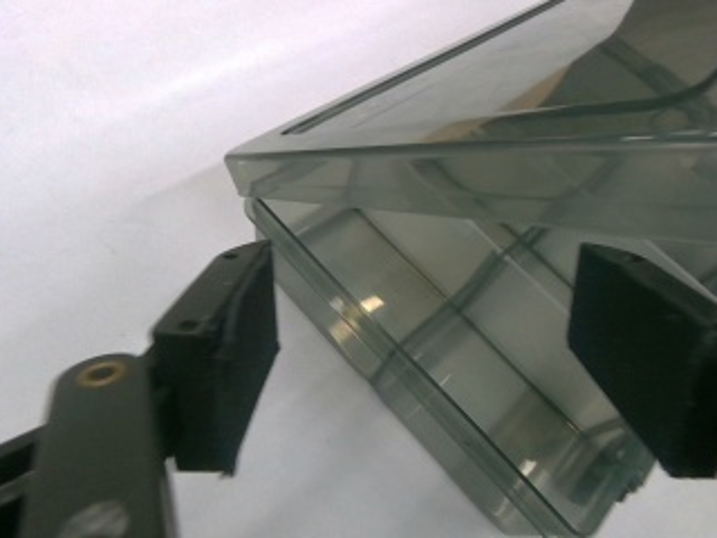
[INFO] estimated depth of the spot at (140, 180): 7.4 inches.
[INFO] the spot at (361, 292) z-depth: 7.1 inches.
[INFO] camera range gap the spot at (346, 375) over the spot at (126, 494): 4.5 inches.
[INFO] the spot at (63, 344)/the spot at (16, 95) farther from lens: The spot at (16, 95).
[INFO] lens-to-spot at (245, 140) distance: 8.1 inches.
